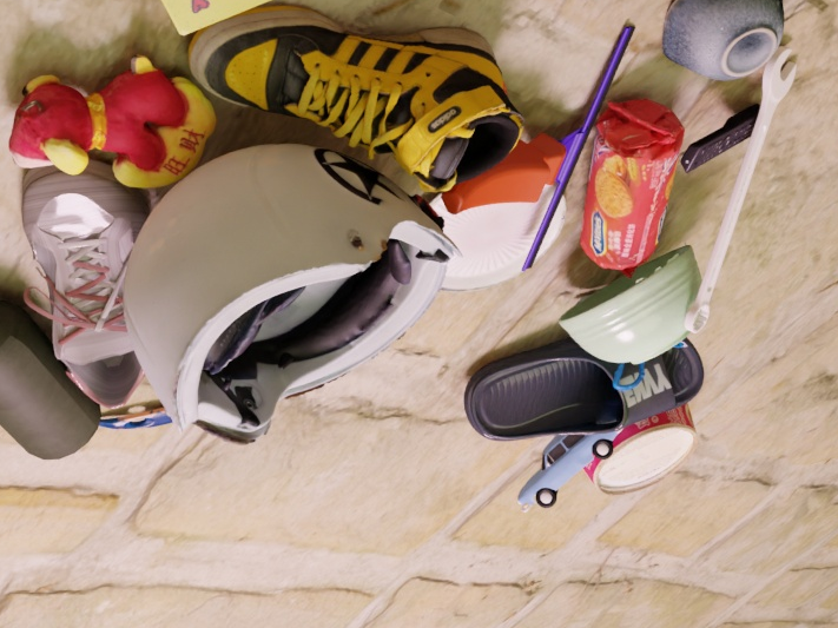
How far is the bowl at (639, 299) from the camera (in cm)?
105.8
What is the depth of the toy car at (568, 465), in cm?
123.1
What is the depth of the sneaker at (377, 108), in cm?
76.4
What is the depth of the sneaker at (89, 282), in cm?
82.6
